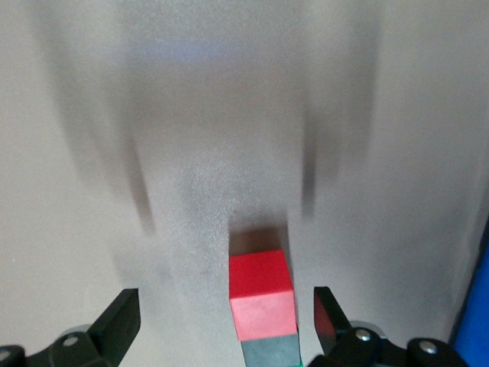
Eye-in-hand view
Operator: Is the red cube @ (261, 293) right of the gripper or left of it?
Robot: right
